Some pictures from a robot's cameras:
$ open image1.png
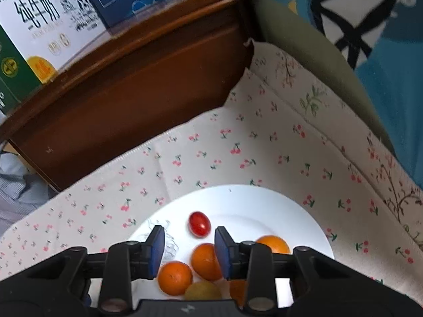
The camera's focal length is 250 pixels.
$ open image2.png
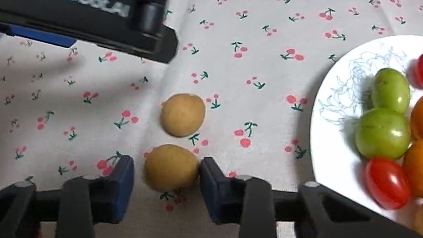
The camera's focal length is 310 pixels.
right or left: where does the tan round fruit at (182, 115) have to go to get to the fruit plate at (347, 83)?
right
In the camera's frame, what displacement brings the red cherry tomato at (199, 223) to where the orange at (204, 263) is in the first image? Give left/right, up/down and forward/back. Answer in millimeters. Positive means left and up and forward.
[-2, -23, -41]
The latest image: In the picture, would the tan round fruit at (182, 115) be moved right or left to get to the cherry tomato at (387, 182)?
right
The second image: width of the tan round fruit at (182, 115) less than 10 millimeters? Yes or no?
no
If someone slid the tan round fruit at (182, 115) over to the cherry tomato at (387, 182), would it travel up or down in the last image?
down
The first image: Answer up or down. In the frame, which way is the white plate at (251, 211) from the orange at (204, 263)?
up
